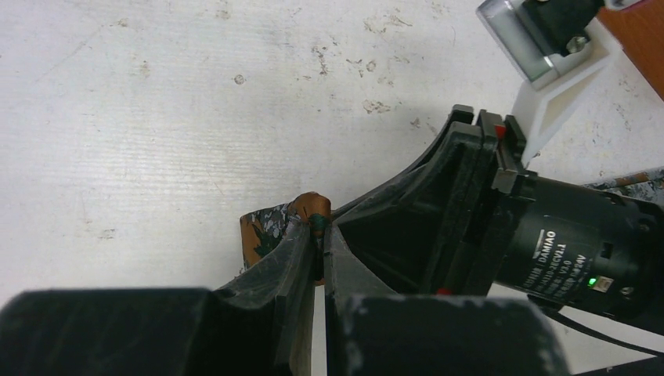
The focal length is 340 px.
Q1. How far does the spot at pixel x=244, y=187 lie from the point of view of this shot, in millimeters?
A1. About 226 mm

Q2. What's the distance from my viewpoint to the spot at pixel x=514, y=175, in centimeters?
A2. About 11.8 cm

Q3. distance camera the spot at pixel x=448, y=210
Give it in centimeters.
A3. About 14.1 cm

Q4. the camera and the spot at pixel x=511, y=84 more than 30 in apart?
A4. No

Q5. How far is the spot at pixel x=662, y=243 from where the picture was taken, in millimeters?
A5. About 133 mm

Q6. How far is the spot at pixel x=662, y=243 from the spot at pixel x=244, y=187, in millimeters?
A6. About 211 mm

